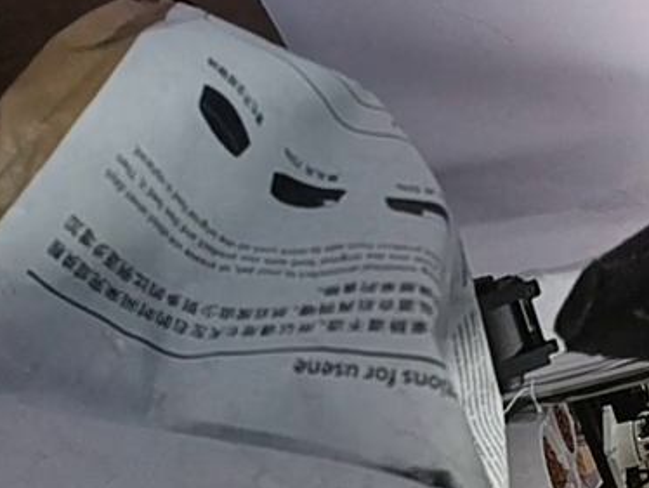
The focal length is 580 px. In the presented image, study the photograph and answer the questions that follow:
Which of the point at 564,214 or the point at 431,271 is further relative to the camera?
the point at 564,214

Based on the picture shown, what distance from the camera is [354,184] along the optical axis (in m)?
0.14

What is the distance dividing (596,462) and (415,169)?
1.24m

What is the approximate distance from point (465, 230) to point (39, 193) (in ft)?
1.96

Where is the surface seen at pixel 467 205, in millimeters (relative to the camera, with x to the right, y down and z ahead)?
(160, -43, 641)

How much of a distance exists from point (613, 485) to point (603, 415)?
0.543 feet

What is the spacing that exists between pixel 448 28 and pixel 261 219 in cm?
49.6

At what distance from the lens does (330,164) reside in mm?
139

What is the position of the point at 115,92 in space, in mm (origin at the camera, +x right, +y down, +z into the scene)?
(-40, -29, 105)

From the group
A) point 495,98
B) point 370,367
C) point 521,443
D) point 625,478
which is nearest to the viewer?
point 370,367

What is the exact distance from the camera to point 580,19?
0.50 metres

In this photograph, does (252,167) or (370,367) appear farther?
(252,167)

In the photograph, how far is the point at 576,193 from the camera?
1.941ft

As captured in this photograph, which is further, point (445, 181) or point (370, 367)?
point (445, 181)

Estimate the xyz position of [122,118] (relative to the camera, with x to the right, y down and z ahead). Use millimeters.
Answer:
(-38, -23, 104)

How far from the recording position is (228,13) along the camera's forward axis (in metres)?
0.48

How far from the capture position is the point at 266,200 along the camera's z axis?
0.414 feet

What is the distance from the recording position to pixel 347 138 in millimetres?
147

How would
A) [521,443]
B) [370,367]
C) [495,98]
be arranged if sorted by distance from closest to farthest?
[370,367], [495,98], [521,443]

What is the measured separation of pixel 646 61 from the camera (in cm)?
49.8

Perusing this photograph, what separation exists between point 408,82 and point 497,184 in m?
0.15

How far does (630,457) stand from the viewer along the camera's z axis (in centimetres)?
112.9
